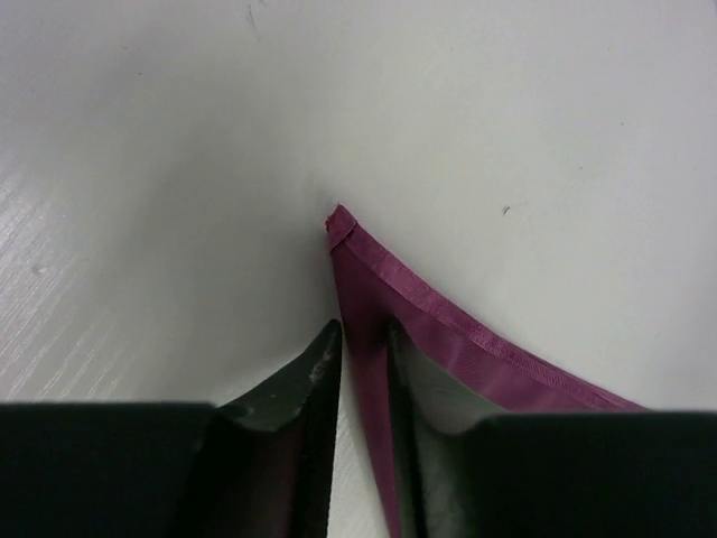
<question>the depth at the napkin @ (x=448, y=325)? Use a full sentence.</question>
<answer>From the lens, the napkin @ (x=448, y=325) is about 175 mm away.</answer>
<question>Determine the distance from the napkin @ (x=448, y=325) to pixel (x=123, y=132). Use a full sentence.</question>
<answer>Taking depth into account, the napkin @ (x=448, y=325) and pixel (x=123, y=132) are 128 mm apart.</answer>
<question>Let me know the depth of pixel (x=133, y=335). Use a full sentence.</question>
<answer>The distance between the lens and pixel (x=133, y=335) is 120 mm.</answer>
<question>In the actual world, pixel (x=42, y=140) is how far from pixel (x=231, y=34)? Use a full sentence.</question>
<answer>The straight-line distance between pixel (x=42, y=140) and pixel (x=231, y=34) is 56 mm.</answer>
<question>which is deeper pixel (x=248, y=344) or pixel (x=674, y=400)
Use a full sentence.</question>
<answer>Seen from the camera, of pixel (x=248, y=344) and pixel (x=674, y=400) the further one is pixel (x=674, y=400).</answer>
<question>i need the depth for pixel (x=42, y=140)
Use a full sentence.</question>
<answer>The depth of pixel (x=42, y=140) is 102 mm.</answer>
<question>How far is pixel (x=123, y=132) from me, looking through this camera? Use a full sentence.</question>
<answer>Pixel (x=123, y=132) sits 111 mm from the camera.</answer>
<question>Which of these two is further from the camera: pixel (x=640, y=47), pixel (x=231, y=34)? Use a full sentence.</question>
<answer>Checking pixel (x=640, y=47) against pixel (x=231, y=34), the farther from the camera turns out to be pixel (x=640, y=47).</answer>
